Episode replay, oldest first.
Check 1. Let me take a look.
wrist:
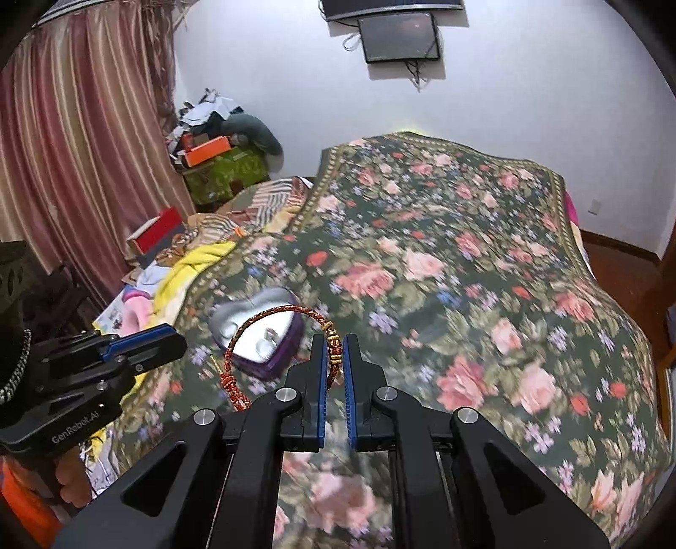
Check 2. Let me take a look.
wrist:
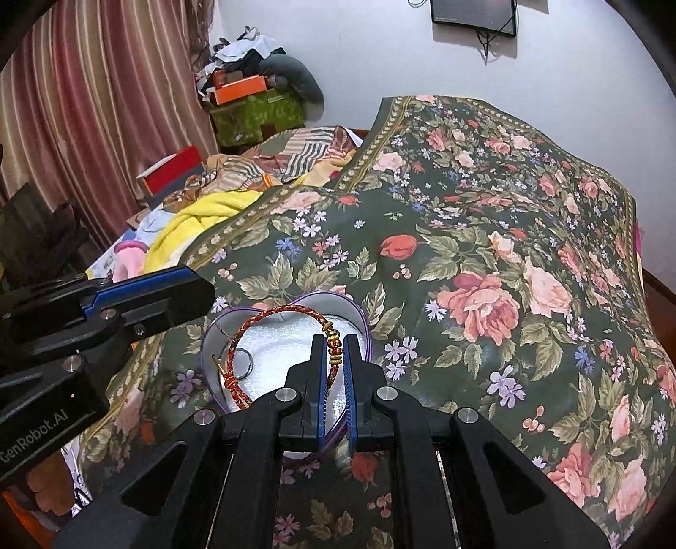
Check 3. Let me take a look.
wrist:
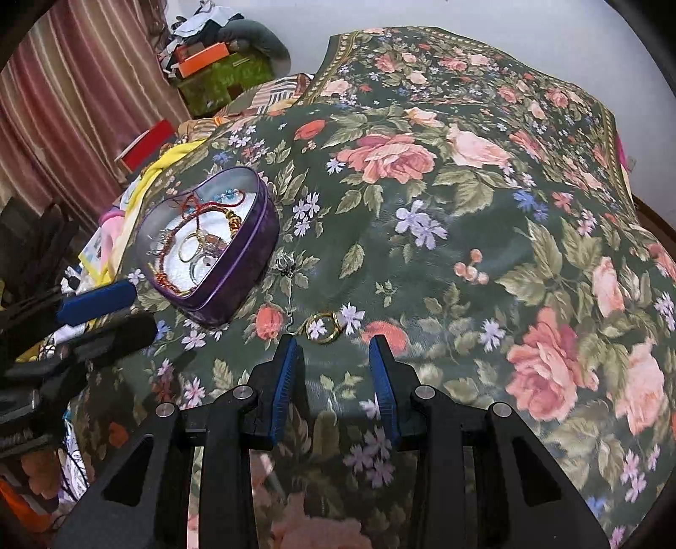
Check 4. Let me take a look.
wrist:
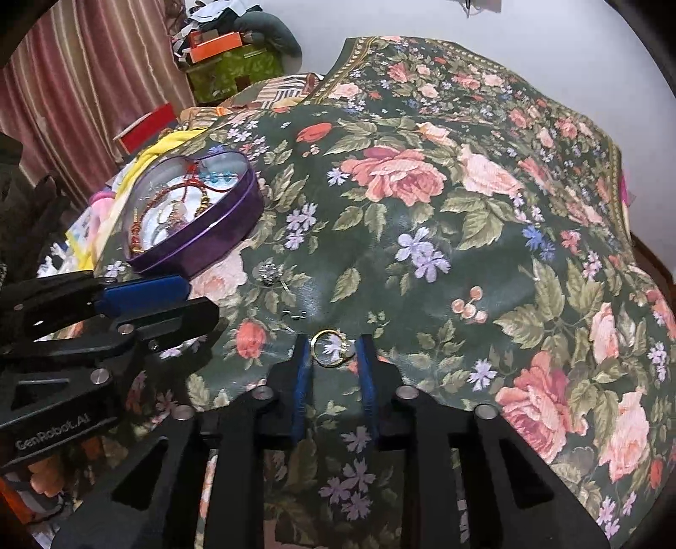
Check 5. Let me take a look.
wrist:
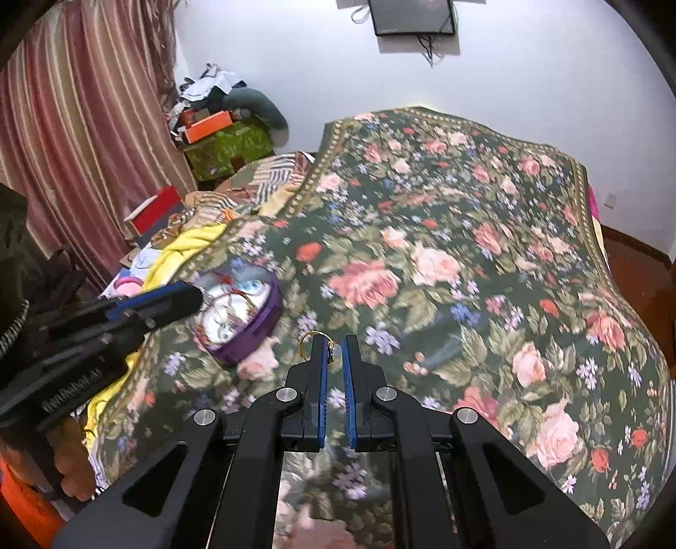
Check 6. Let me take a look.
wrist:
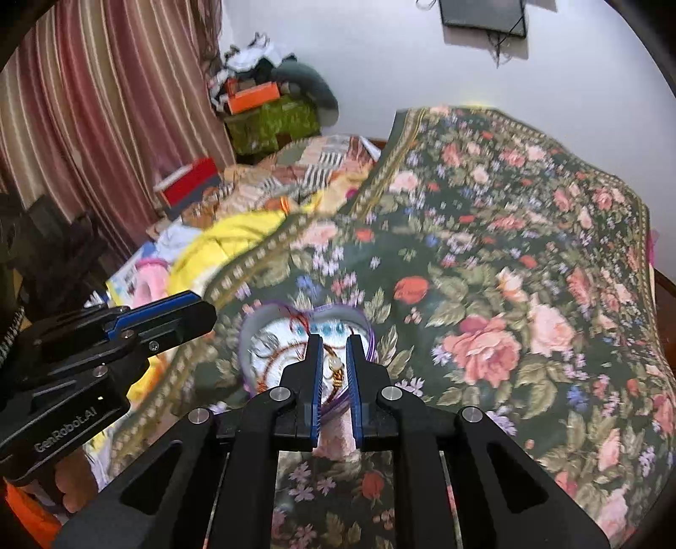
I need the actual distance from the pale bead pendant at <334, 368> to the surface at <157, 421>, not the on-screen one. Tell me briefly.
About 21.0 centimeters.
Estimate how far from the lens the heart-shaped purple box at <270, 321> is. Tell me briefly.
That's 20.4 centimeters.
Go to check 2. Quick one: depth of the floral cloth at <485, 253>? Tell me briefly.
It's about 17.8 centimeters away.
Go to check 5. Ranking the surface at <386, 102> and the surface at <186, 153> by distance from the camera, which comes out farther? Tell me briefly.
That's the surface at <186, 153>.
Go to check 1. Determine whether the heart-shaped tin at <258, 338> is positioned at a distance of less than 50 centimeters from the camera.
Yes.
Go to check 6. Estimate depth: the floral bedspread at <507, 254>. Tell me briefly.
Its depth is about 23.4 centimeters.
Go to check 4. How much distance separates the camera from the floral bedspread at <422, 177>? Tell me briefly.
13.9 centimeters, roughly.
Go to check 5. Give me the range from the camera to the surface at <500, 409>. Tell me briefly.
I'd estimate 14.7 centimeters.
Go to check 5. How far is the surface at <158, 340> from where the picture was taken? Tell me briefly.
27.9 centimeters.
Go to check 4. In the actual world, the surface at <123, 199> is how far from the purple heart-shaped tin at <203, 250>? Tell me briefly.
approx 23.5 centimeters
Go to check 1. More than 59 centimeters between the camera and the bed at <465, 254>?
No.
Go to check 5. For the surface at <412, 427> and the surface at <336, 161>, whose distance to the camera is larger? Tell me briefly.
It would be the surface at <336, 161>.
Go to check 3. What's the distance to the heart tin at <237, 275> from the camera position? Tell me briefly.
Roughly 13.2 centimeters.
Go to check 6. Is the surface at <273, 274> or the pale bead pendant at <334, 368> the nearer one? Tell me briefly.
The pale bead pendant at <334, 368> is nearer the lens.
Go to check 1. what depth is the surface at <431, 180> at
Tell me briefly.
I'd estimate 58.6 centimeters.
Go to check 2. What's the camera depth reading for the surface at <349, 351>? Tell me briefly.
Roughly 10.1 centimeters from the viewpoint.
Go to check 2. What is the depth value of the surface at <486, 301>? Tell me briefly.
Close to 15.1 centimeters.
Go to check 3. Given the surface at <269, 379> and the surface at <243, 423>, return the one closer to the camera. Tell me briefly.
The surface at <243, 423>, by the look of it.
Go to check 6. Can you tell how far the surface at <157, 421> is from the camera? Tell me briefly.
About 20.2 centimeters.
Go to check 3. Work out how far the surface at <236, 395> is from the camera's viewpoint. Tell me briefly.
Approximately 7.5 centimeters.
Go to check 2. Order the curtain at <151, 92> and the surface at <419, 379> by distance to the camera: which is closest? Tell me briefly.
The surface at <419, 379>.
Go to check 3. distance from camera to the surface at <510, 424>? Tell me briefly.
Around 5.4 centimeters.
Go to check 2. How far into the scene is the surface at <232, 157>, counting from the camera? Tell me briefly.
78.8 centimeters.
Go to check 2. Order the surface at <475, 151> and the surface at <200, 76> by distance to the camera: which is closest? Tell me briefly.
That's the surface at <475, 151>.
